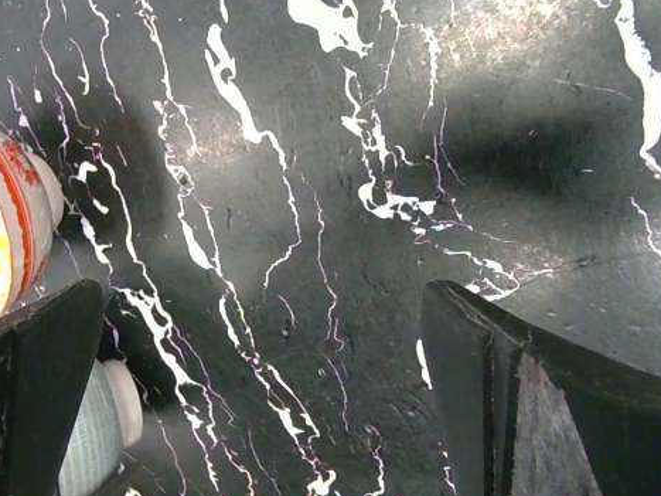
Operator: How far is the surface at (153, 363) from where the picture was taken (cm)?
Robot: 31.7 cm
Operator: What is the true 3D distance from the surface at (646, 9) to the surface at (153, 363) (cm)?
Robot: 28.1 cm
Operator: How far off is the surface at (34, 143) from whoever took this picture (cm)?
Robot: 29.8 cm
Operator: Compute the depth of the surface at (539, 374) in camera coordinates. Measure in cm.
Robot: 8.9 cm
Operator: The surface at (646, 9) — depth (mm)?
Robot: 167 mm
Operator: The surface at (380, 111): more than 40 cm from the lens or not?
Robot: No
